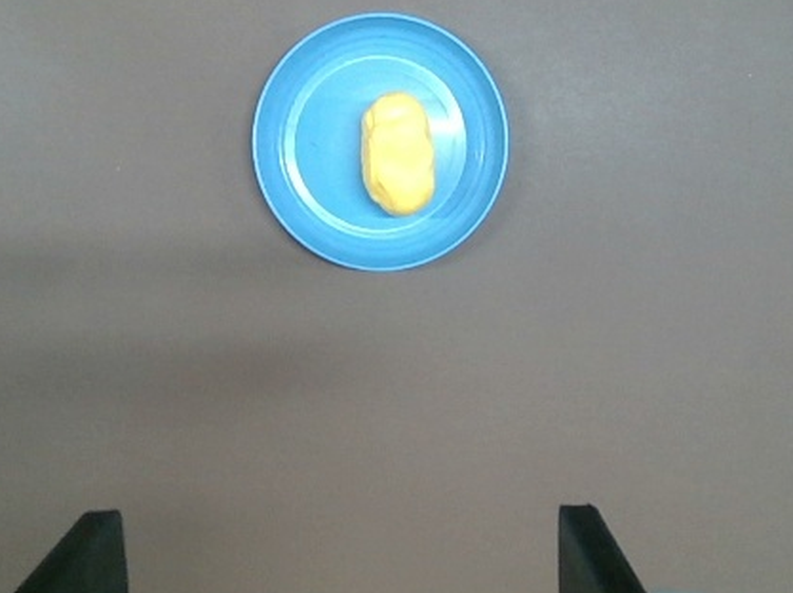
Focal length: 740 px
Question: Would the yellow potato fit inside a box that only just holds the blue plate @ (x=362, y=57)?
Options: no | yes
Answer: yes

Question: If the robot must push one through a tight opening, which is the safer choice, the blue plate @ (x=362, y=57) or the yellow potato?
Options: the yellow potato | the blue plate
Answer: the yellow potato

